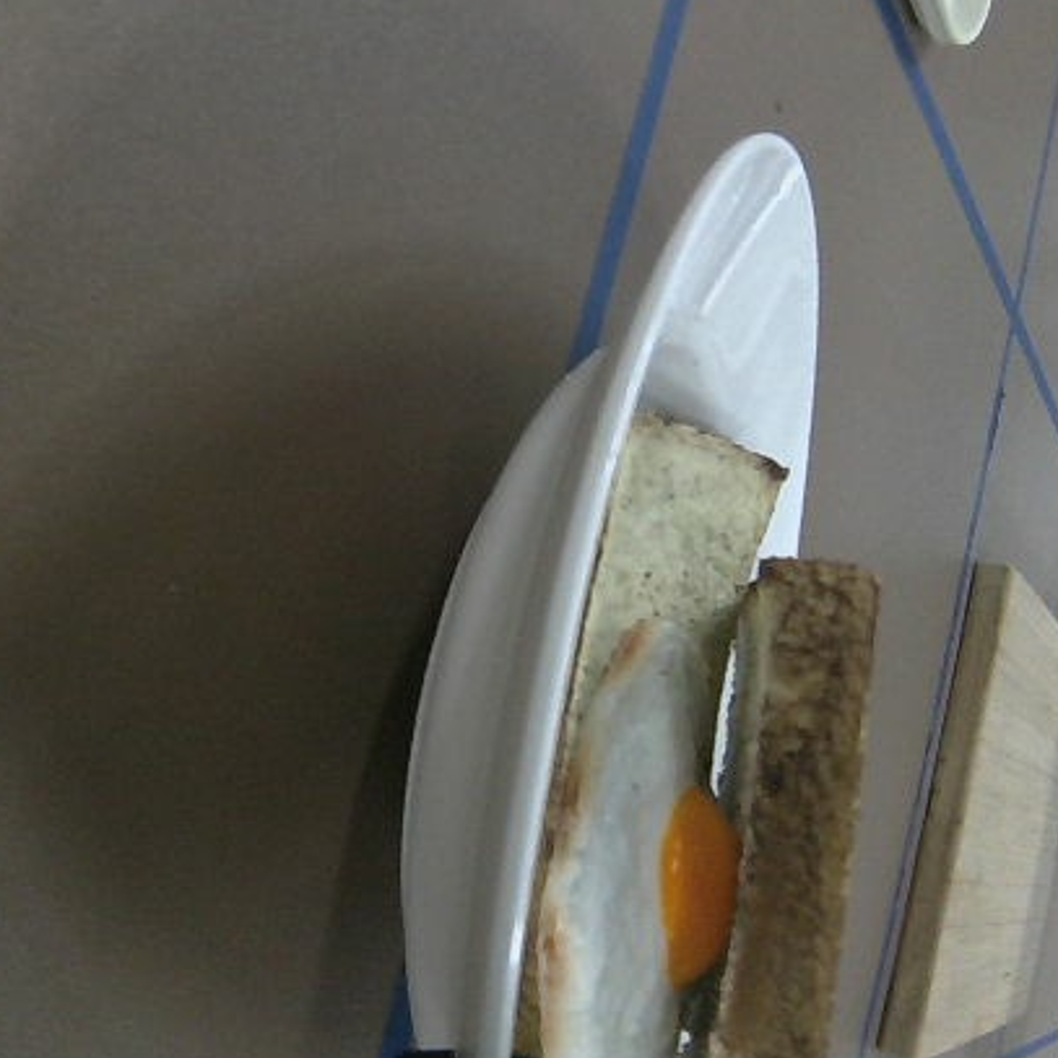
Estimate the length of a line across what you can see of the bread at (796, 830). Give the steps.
Real size ~ 1.8 cm
Opposite edges: (736, 824), (855, 837)
Size in the image = sqrt((855 - 736)**2 + (837 - 824)**2) = 120 px
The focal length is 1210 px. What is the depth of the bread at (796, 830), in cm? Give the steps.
Distance from the camera = focal length * real size / size in the image = 1210 * 1.8 / 120 = 18.1 cm
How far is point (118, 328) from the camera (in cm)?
18.9
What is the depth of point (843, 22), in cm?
41.2
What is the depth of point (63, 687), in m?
0.187
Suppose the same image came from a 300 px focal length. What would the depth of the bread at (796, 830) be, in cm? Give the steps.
Distance from the camera = focal length * real size / size in the image = 300 * 1.8 / 120 = 4.5 cm
